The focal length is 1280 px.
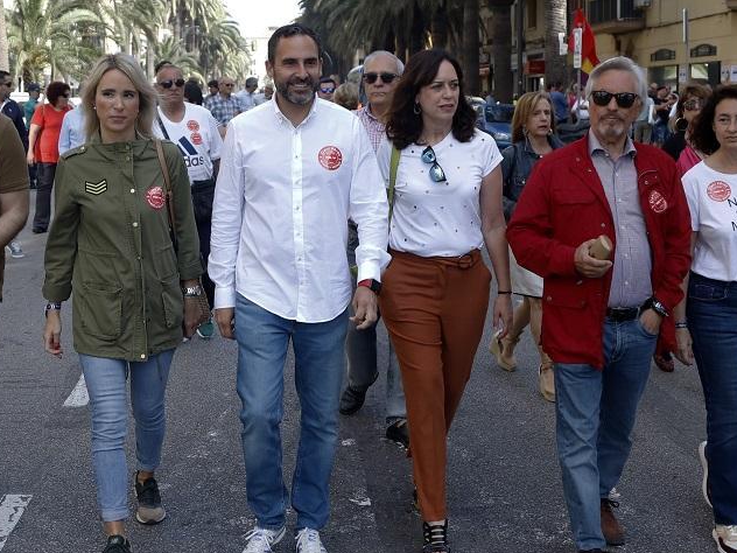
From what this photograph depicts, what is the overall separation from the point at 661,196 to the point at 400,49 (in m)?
49.4

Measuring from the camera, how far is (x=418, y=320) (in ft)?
15.4

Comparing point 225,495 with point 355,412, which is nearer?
point 225,495

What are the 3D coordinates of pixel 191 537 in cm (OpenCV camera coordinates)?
(-68, 100, 488)

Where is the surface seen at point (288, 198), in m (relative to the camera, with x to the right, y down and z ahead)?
(-0.28, -0.27, 4.39)

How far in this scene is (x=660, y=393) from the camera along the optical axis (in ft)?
24.8

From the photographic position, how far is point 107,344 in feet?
14.6

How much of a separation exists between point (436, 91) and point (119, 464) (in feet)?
5.84

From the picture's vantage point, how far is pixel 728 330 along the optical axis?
4.72 m

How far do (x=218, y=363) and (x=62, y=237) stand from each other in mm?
3736

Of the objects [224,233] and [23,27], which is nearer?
[224,233]

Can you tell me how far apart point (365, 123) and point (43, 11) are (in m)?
40.7

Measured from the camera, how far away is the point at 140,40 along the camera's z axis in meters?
61.6

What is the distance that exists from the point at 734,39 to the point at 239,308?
3301cm

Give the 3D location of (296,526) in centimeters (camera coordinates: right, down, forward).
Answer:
(-29, 99, 507)

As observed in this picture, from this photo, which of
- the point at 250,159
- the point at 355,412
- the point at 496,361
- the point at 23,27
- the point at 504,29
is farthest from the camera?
the point at 23,27

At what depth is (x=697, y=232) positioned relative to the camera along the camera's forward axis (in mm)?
4768

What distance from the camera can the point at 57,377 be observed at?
7.78 meters

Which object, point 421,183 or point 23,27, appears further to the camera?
point 23,27

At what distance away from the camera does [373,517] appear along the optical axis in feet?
17.0

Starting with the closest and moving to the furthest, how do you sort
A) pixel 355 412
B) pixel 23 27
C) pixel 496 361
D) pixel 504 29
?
pixel 355 412
pixel 496 361
pixel 504 29
pixel 23 27

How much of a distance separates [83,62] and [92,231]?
44.2 meters

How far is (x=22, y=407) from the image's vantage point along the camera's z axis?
22.8 feet
